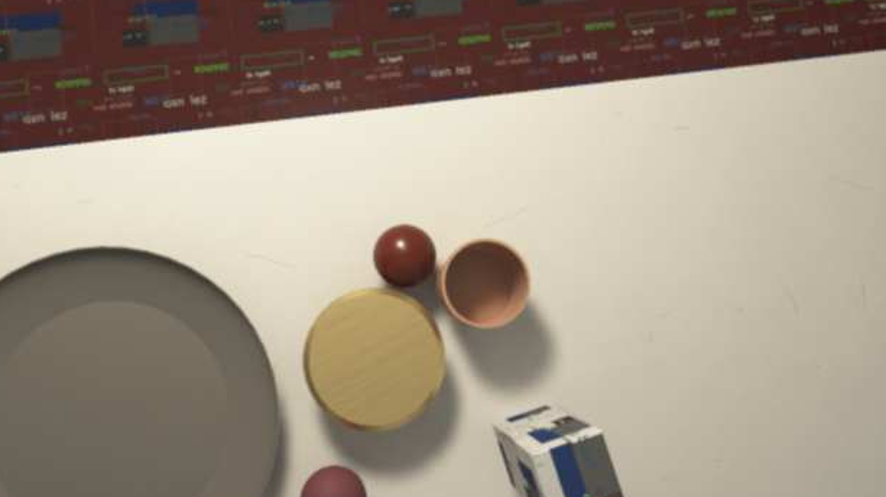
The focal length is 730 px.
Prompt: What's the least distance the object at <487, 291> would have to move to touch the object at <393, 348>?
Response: 1.0cm

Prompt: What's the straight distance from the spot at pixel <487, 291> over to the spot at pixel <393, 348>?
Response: 7.8cm

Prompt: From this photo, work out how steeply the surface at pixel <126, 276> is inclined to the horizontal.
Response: 23°

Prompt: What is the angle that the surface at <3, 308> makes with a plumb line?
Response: 63°

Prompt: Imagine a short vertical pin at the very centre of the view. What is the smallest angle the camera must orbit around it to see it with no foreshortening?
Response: 82°

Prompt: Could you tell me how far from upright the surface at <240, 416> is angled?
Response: 70°

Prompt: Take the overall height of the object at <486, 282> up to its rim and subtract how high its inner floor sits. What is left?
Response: 4.3cm

